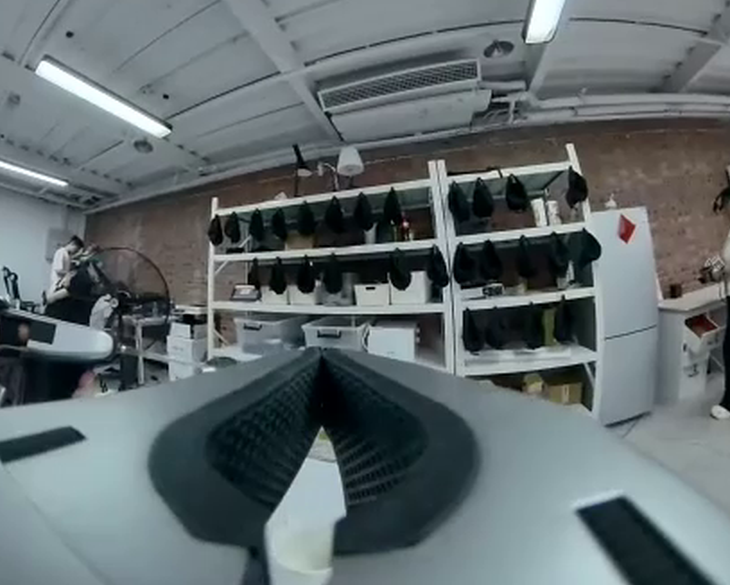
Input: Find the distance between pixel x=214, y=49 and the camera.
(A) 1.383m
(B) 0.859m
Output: (A) 1.383m
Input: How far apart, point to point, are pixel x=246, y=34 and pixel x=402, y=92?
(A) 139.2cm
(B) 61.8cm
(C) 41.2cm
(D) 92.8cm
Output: (A) 139.2cm
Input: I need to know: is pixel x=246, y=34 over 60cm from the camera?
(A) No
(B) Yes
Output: (B) Yes
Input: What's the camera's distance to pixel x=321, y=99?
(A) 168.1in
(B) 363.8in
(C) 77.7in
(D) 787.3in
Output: (C) 77.7in
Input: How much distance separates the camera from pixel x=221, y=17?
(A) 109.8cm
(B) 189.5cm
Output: (A) 109.8cm
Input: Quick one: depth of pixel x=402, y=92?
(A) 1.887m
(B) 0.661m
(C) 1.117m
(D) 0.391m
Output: (A) 1.887m
